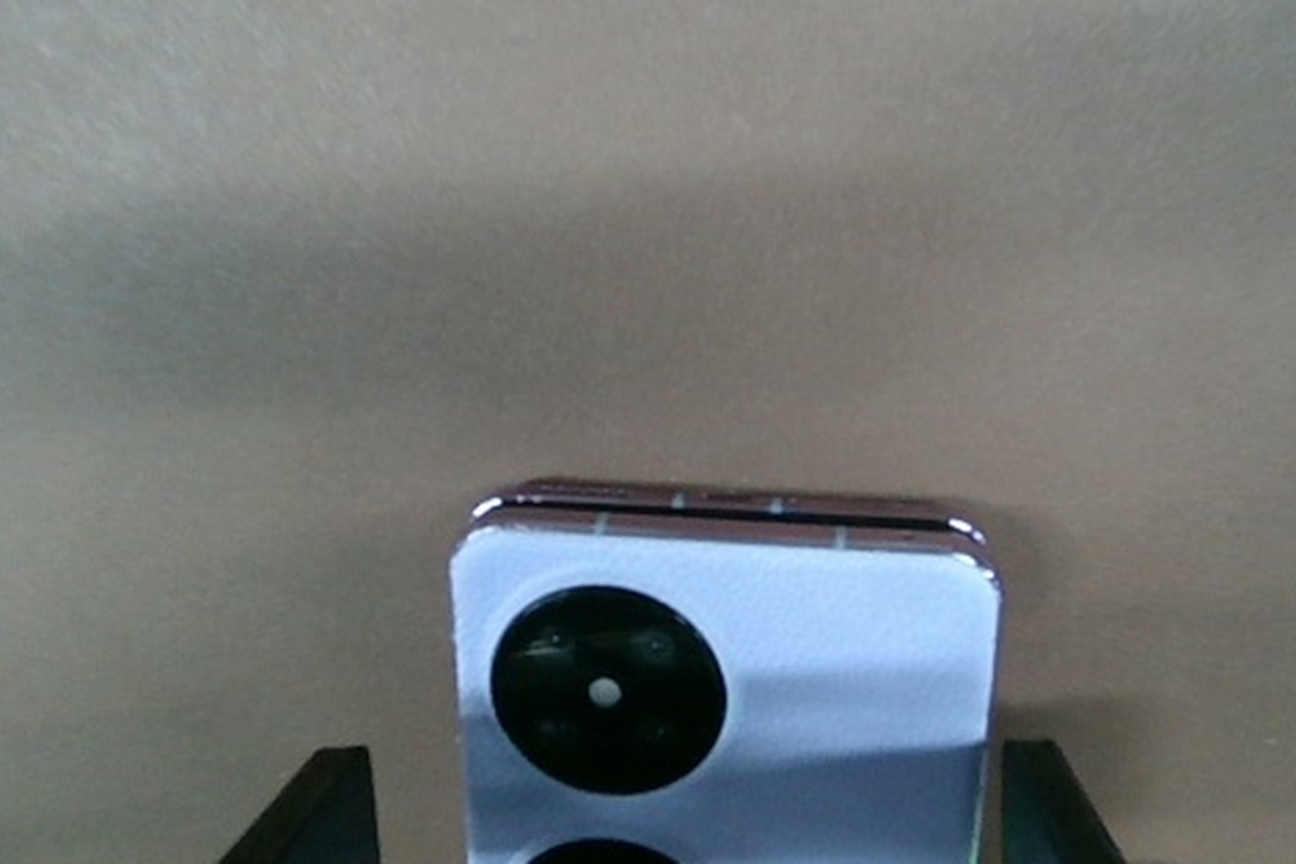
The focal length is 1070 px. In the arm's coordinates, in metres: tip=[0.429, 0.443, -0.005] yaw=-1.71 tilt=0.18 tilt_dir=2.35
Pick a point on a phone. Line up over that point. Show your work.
Phone: at (722, 788)
Spot straight below the gripper: (690, 763)
Offset right in the image ≈ 0.008 m
Offset up in the image ≈ 0.010 m (measured parallel to the ground, though from here the point appears below the landing spot)
Image right, in the arm's axes = (cos(yaw), sin(yaw)) = (cos(-1.71), sin(-1.71)) = (-0.139, -0.990)
Image up, in the arm's axes = (-sin(yaw), cos(yaw)) = (0.990, -0.139)
Move = offset right × image right + offset up × image up = 0.008 × (-0.139, -0.990) + 0.010 × (0.990, -0.139) = (0.009, -0.009) m
New position = tip + move = (0.429, 0.443) + (0.009, -0.009) = (0.438, 0.434) m
Length of the move = √(0.009² + (-0.009)²) = 0.013 m
Already lined up (within 0.02 m)? 0.013 < 0.02, so yes
